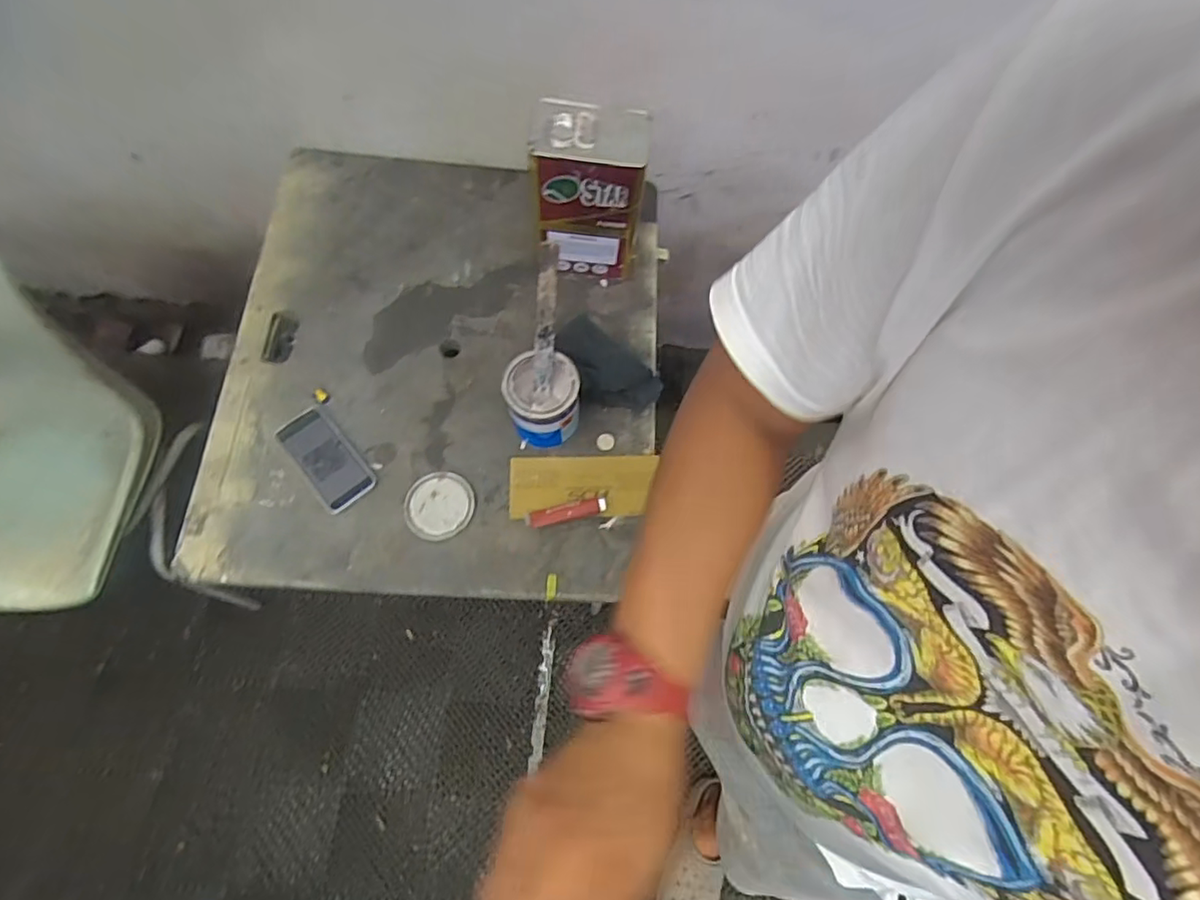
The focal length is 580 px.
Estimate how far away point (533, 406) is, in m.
0.811
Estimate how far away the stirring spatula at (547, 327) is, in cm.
78.0
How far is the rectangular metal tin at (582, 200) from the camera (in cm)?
91.1
